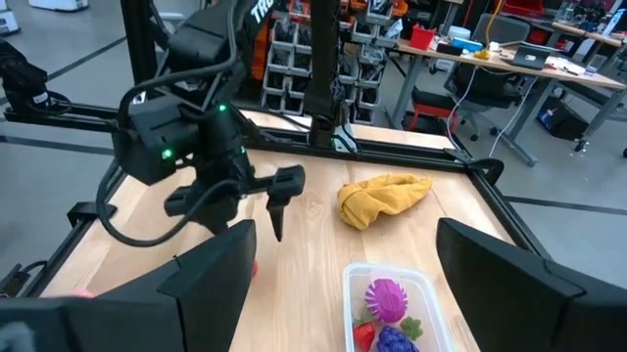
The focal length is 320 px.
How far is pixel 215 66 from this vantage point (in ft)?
0.992

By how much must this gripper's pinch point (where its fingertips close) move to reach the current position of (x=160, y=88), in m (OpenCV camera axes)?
(-0.168, -0.110, 0.213)

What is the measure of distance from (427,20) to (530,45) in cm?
161.4

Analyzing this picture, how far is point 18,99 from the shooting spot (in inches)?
23.61

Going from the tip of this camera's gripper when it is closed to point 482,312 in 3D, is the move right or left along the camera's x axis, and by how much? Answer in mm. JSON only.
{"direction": "right", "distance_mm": 33}

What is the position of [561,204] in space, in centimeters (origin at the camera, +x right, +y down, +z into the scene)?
(178.7, 19.5, 227.0)

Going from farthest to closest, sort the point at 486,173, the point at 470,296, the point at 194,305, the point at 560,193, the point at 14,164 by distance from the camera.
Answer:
the point at 560,193, the point at 14,164, the point at 486,173, the point at 470,296, the point at 194,305

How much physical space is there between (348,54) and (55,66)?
7.960ft

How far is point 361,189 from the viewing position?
554 millimetres

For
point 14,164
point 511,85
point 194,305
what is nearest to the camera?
point 194,305

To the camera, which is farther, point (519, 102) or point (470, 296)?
point (519, 102)

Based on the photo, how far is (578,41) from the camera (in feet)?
11.336

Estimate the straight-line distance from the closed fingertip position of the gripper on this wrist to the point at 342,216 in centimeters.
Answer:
44.9

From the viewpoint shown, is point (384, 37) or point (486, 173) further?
point (384, 37)

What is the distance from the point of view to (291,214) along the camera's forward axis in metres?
0.554

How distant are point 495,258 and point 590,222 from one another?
281.0 cm

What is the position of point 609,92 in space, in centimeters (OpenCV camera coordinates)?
(281.2, -81.4, 299.6)

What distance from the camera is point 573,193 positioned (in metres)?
2.439

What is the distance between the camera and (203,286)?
6.8cm

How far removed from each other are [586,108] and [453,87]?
6.108 ft

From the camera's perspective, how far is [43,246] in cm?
132.3

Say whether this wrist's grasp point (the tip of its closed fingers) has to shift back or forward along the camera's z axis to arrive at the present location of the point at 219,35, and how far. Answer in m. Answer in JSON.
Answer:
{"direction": "forward", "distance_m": 0.203}

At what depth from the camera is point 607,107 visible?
2879 mm

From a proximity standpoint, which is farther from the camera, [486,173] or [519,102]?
[519,102]

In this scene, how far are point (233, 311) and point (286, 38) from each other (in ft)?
7.362

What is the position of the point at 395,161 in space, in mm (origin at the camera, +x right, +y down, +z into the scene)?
(187, -37, 731)

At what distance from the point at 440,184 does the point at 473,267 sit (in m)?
0.669
